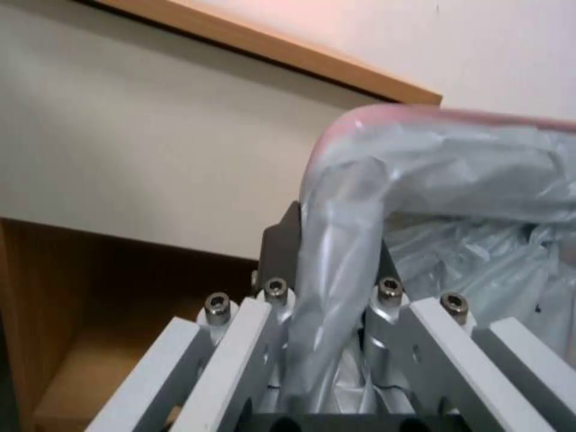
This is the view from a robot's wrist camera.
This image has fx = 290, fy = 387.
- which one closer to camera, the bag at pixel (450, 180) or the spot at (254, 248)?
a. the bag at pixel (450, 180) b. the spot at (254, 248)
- a
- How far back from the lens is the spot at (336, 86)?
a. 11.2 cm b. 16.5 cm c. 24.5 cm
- c
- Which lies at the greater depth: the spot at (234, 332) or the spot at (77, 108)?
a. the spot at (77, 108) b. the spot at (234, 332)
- a
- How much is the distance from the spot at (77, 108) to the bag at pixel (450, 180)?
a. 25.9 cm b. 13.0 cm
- a
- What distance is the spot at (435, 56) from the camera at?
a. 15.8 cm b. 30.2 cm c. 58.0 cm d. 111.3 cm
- c
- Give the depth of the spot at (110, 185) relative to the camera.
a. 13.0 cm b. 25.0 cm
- b
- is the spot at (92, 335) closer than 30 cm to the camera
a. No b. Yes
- a
